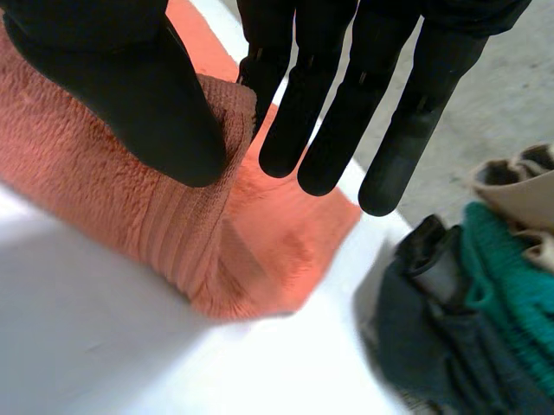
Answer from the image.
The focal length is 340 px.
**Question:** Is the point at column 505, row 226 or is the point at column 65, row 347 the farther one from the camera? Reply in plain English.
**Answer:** Comparing how far the point at column 505, row 226 and the point at column 65, row 347 are from the camera, the farther is the point at column 505, row 226.

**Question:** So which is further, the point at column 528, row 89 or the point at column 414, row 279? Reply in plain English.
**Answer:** Of the pair the point at column 528, row 89 and the point at column 414, row 279, the one farther out is the point at column 528, row 89.

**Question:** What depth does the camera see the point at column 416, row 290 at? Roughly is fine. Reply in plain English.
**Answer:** The image puts the point at column 416, row 290 at a depth of 23 cm.

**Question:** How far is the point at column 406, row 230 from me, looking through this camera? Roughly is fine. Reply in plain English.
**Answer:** The range from the camera to the point at column 406, row 230 is 57 cm.

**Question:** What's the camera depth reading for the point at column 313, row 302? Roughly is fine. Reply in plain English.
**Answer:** As far as I can tell, the point at column 313, row 302 is 24 cm from the camera.

